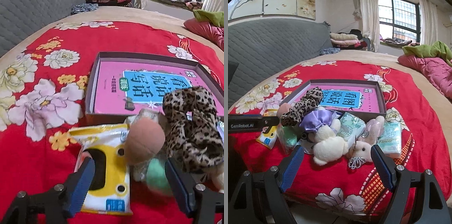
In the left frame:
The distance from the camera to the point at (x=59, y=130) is 0.181 meters.
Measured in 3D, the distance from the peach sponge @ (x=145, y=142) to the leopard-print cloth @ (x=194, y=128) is 0.054 meters.
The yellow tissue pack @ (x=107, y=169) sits 0.147 meters from the camera.
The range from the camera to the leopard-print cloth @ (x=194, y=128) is 0.120 meters.
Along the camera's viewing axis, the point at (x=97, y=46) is 0.381 meters out.
